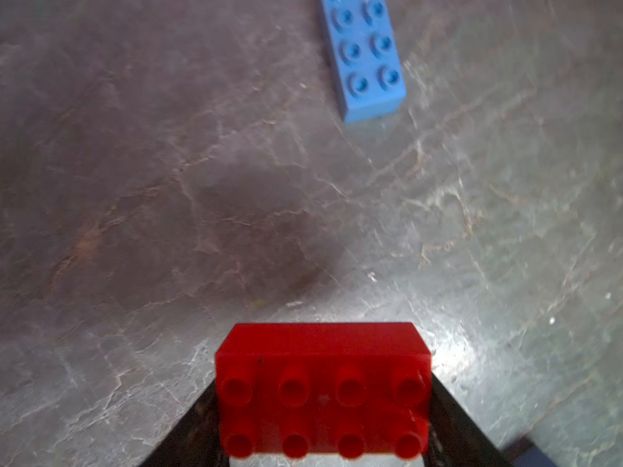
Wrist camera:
### How far away does the red lego brick at column 323, row 388 sit from the point where this was shot?
a. 15 cm
b. 8 cm
b

### Quick one: depth of point column 196, row 138?
a. 15 cm
b. 30 cm
a

### What is the true 3D distance from point column 461, row 215 to the red lego brick at column 323, row 388?
a. 4 cm
b. 13 cm
c. 2 cm
d. 7 cm
b

### the depth at point column 461, row 215?
a. 4 cm
b. 15 cm
c. 32 cm
d. 7 cm
b

### Is point column 423, row 309 more distant from the camera than 10 cm?
a. No
b. Yes
b

### Estimate the distance from the camera to point column 572, row 38.
a. 8 cm
b. 15 cm
b

